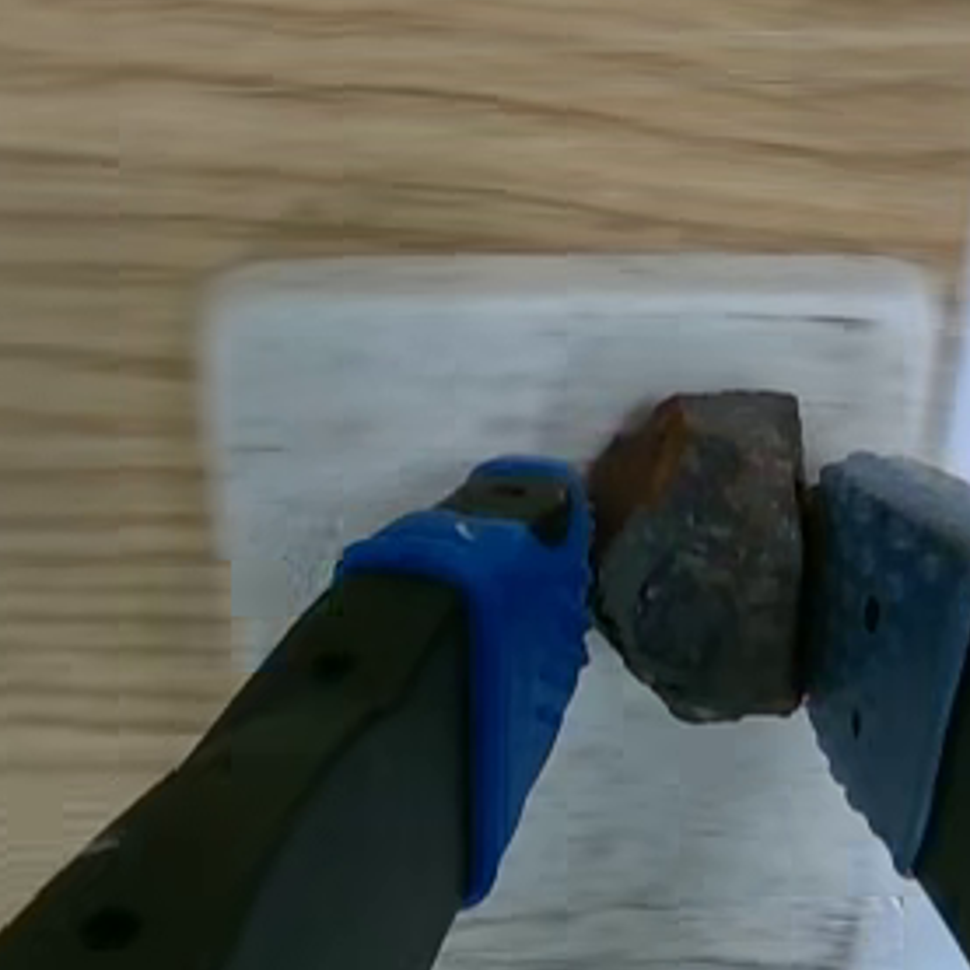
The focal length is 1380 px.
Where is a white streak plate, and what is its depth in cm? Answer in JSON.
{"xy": [656, 873], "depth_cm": 13.6}
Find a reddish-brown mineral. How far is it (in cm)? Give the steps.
Position in the image: (709, 558)
Edge pixels: (593, 558), (803, 558)
Span in pixels = 803 - 593 = 210 px
Actual span ≈ 2.0 cm
Distance = focal length · actual span / span in pixels = 1380 · 2.0 / 210 = 13.1 cm
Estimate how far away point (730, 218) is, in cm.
11.8
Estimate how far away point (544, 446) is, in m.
0.119
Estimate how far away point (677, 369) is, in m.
0.116
